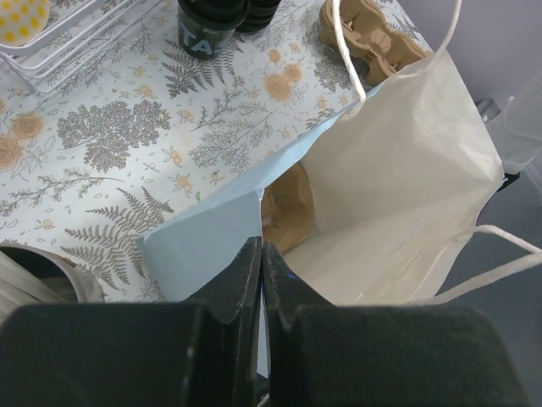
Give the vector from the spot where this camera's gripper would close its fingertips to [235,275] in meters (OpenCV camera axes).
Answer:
(-0.007, 0.002, -0.051)

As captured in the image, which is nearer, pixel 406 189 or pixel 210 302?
pixel 210 302

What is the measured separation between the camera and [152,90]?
0.437 metres

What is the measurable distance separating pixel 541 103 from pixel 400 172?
0.182 metres

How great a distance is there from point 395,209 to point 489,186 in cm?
8.1

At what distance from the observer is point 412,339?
0.032m

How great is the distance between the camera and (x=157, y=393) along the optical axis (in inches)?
1.12

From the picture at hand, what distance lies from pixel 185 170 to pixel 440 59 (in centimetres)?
30.3

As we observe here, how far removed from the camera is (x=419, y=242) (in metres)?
0.286

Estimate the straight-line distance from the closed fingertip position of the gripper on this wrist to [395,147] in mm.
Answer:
201

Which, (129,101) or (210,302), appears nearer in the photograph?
(210,302)

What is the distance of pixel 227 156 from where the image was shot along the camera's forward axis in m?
0.456

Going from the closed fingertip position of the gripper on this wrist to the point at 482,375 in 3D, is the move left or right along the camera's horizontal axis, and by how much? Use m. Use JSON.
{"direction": "right", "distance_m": 0.021}

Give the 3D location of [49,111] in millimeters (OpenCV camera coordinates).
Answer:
(-252, -112, 386)

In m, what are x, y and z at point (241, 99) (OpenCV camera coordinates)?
(-0.033, -0.155, 0.483)

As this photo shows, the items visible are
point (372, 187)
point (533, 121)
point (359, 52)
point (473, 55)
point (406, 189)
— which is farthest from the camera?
point (473, 55)

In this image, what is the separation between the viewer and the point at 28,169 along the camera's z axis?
1.198ft

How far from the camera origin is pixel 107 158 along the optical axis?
0.399 m

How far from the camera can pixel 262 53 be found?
1.685ft

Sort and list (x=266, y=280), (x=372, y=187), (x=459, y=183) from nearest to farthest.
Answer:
1. (x=266, y=280)
2. (x=459, y=183)
3. (x=372, y=187)

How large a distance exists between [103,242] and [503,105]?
0.797 metres

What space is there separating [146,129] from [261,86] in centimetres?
18.4

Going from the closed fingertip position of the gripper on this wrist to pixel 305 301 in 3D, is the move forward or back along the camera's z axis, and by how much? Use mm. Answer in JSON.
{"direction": "back", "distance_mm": 70}

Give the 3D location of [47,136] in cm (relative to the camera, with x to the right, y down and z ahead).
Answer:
(-25.0, -8.1, 37.9)

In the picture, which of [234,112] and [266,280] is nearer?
[266,280]

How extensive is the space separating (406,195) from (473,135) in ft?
0.244

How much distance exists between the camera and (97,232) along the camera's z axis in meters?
0.377
